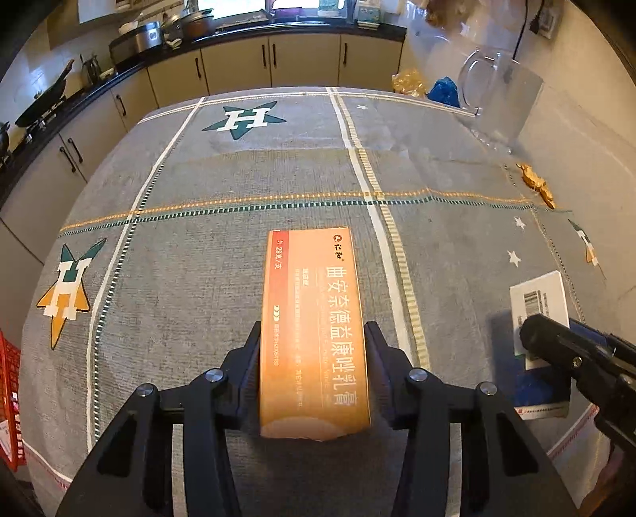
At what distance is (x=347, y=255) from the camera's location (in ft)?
0.410

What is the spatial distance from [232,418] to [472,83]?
0.457 meters

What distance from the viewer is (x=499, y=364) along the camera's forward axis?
0.383 feet

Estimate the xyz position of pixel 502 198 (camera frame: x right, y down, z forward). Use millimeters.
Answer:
(201, -71, 201)

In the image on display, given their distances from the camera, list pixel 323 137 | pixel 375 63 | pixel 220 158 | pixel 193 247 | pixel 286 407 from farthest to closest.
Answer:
pixel 375 63
pixel 323 137
pixel 220 158
pixel 193 247
pixel 286 407

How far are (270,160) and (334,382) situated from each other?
7.53 inches

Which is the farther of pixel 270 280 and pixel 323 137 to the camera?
pixel 323 137

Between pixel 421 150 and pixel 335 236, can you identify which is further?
pixel 421 150

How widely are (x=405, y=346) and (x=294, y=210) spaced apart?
11.9cm

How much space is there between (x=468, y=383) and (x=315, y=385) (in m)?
0.098

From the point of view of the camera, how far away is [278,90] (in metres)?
0.316

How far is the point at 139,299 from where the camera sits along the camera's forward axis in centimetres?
13.1

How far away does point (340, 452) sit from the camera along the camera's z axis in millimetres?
96

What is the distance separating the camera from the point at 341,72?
3.331 feet

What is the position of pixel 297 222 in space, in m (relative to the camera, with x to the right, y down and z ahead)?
(-0.013, -0.029, 0.169)

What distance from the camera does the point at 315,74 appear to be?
101.8 cm

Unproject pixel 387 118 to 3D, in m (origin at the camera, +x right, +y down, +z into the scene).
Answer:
(0.093, -0.191, 0.269)

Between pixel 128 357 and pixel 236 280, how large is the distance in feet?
0.295

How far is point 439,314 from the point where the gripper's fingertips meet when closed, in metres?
0.077

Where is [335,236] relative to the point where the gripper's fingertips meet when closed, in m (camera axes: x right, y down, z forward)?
(0.011, -0.050, 0.000)

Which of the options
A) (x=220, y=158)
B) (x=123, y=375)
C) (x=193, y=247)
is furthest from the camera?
(x=220, y=158)

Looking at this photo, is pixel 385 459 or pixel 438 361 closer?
pixel 385 459

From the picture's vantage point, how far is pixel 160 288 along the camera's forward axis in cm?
13.7

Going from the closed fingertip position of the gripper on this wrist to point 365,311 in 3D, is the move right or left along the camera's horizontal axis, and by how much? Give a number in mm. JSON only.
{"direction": "right", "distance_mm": 28}

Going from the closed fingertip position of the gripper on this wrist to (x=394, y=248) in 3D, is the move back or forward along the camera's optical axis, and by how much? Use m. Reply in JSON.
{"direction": "forward", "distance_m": 0.030}

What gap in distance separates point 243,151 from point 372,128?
0.491 ft

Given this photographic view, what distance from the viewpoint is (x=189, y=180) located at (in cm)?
19.3
